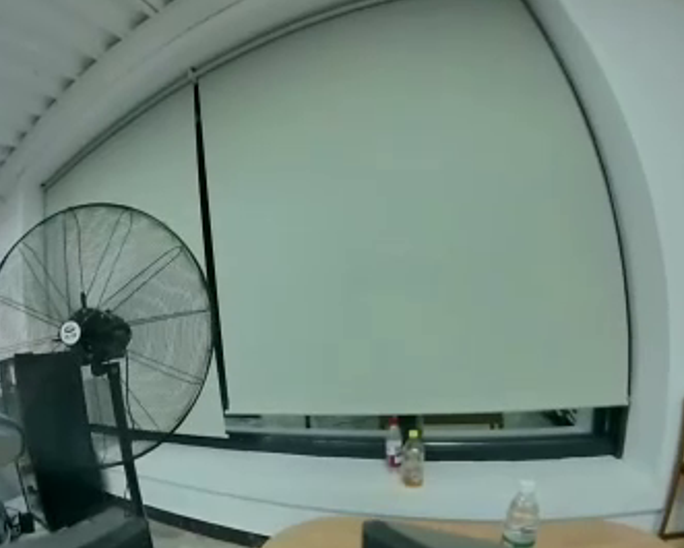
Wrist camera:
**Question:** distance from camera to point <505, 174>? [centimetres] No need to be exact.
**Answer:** 129 centimetres.

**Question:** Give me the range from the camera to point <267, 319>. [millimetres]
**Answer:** 1392 millimetres.

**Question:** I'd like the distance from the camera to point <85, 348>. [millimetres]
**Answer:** 661 millimetres.

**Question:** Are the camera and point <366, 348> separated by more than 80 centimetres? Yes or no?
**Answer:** Yes.

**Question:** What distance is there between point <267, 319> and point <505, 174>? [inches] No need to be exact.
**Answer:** 46 inches.

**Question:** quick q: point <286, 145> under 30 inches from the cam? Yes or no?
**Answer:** No.

